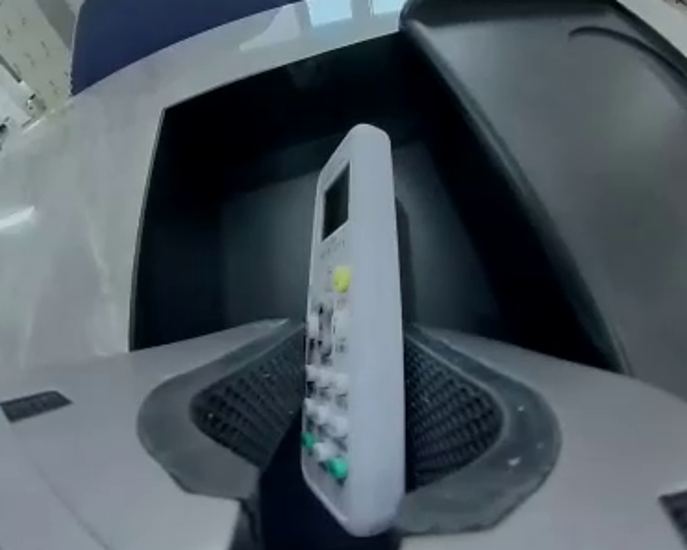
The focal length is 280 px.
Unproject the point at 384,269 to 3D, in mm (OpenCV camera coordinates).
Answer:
(14, -2, 100)

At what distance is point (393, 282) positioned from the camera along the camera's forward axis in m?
0.10

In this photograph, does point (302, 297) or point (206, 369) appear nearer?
point (206, 369)

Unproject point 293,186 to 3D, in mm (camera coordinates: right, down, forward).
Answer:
(-28, -47, 145)

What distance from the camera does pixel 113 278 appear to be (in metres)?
0.15

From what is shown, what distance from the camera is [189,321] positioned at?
11.4 cm

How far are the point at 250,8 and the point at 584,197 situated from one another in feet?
1.38

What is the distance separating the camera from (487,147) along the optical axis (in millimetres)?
71

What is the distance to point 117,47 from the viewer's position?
221 mm

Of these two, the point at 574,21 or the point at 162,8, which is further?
the point at 162,8

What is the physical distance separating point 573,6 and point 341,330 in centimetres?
19.6

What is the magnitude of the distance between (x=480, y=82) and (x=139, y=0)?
17.30 inches

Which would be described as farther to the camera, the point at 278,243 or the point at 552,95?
the point at 278,243

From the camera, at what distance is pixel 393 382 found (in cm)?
9.3

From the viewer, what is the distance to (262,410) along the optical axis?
0.315 feet

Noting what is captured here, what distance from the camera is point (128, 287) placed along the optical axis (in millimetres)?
145

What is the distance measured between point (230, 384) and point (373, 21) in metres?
0.29

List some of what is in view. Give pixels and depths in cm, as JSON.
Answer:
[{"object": "remote", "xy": [354, 297], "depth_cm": 9.7}, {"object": "open black box", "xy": [230, 206], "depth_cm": 14.8}]
